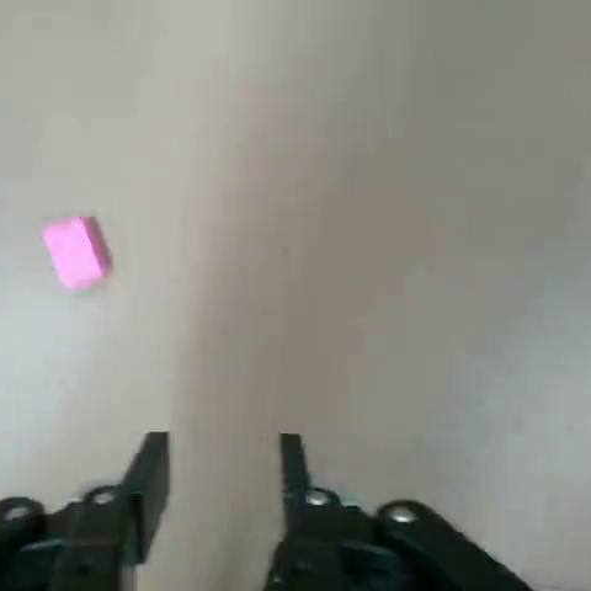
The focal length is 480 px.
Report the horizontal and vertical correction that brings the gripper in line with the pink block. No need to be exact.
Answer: left by 91 millimetres, then up by 71 millimetres
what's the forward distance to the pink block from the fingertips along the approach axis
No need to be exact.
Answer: ~113 millimetres
